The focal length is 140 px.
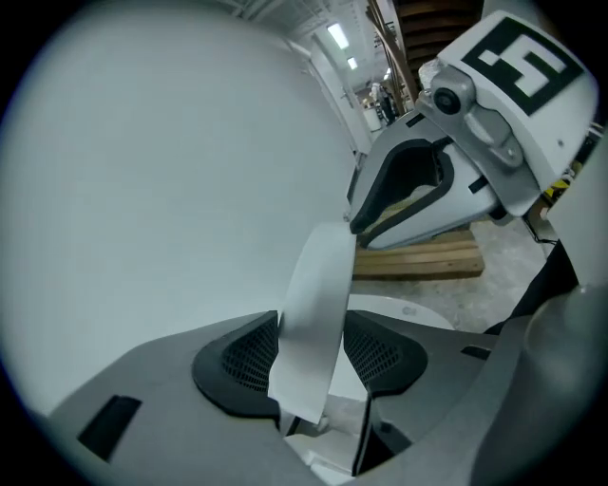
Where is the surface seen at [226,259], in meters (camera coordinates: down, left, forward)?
(0.058, 0.283, 0.452)

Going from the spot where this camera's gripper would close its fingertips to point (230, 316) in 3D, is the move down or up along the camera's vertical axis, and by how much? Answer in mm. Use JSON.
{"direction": "down", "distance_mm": 203}

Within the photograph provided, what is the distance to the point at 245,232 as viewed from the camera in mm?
521

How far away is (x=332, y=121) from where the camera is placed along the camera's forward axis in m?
1.495

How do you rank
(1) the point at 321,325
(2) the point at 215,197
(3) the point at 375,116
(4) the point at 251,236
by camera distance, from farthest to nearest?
1. (3) the point at 375,116
2. (4) the point at 251,236
3. (2) the point at 215,197
4. (1) the point at 321,325

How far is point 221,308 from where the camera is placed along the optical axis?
0.413 metres

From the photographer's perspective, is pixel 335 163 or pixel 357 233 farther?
pixel 335 163

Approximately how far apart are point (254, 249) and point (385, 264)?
928 mm

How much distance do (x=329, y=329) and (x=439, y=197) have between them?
106 mm

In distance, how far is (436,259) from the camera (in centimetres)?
80.2

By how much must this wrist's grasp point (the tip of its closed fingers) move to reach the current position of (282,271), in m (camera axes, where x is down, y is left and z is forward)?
(0.080, 0.128, 0.529)

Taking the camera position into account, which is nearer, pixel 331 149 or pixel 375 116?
pixel 331 149

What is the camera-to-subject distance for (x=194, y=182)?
38.2 cm

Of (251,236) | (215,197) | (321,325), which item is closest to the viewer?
(321,325)

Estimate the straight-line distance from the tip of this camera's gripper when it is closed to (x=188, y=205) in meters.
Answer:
0.495

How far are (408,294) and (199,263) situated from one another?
1.162m

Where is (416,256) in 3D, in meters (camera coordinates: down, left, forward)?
(0.102, -0.781, 0.903)

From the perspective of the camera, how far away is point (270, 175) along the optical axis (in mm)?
645

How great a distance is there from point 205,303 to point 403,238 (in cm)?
52.1

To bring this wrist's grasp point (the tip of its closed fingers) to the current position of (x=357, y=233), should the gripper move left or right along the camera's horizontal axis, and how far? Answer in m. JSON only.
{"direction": "right", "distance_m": 0.029}

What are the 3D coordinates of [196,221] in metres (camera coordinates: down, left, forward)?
(-0.067, 0.357, 0.385)

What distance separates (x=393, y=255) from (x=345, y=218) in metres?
0.526

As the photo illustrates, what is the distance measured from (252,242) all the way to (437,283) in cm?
116.3

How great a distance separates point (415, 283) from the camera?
86.8cm

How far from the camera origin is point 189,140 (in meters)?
0.357

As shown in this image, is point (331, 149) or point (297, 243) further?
point (331, 149)

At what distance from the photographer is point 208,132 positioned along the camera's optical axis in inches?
16.12
